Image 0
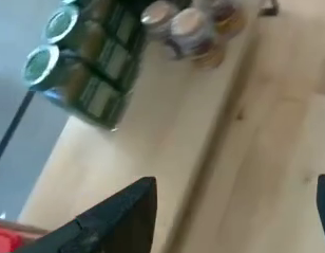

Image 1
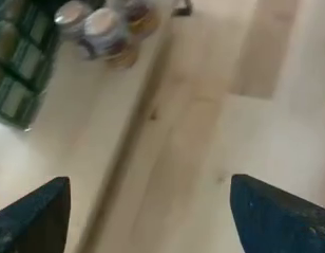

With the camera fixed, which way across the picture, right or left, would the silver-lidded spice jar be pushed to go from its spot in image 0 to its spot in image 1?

Left

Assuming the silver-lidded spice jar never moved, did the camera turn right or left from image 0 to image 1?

Right

